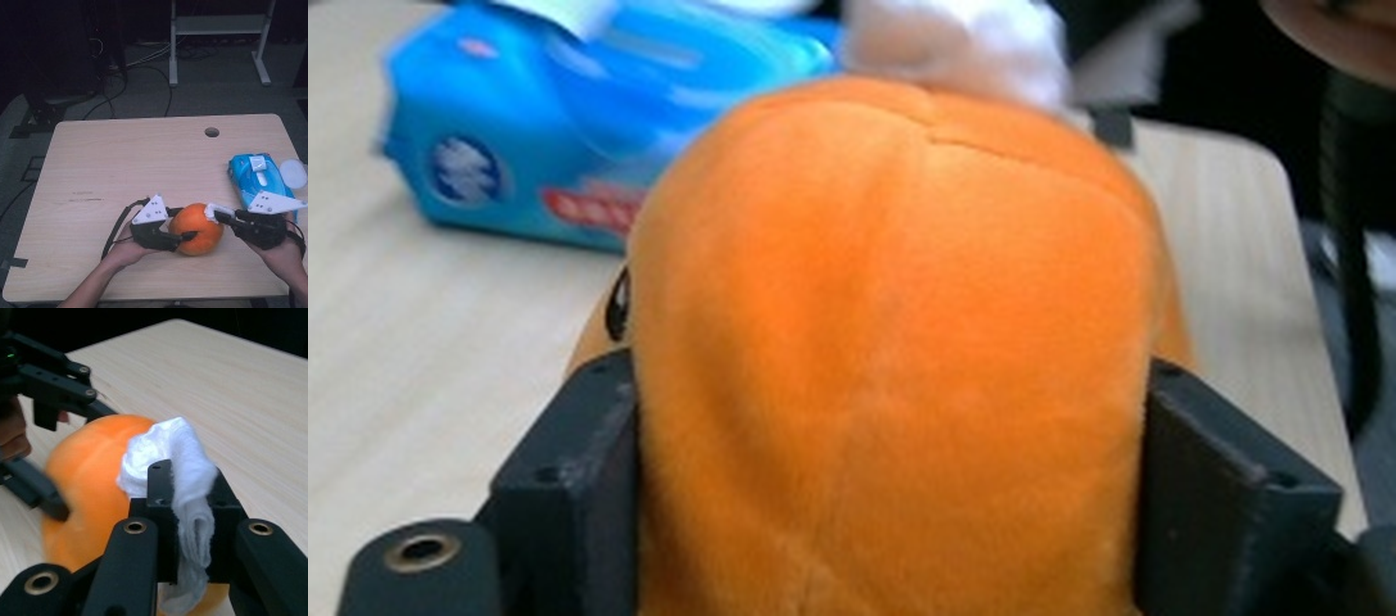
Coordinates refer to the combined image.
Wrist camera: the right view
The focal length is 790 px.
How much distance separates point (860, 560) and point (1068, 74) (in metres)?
0.08

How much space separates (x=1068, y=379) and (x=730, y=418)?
0.116 feet

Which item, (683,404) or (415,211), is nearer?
(683,404)

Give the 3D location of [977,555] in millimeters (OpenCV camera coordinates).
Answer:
(12, 25, 78)

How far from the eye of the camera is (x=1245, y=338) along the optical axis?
299mm

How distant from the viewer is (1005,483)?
0.262 feet

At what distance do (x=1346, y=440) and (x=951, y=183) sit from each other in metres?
0.24

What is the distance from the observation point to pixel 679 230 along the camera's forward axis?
8.9 centimetres

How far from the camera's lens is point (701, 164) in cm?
9.3

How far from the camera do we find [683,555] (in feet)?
0.26

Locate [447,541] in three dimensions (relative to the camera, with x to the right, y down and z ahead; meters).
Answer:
(-0.034, 0.020, 0.063)

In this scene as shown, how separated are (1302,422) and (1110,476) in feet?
0.72

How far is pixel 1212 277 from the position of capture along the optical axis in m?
0.33

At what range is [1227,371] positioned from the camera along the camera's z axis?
283 mm

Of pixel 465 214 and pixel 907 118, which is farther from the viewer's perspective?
pixel 465 214

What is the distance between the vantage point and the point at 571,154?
27.6cm

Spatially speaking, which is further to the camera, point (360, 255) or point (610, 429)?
point (360, 255)
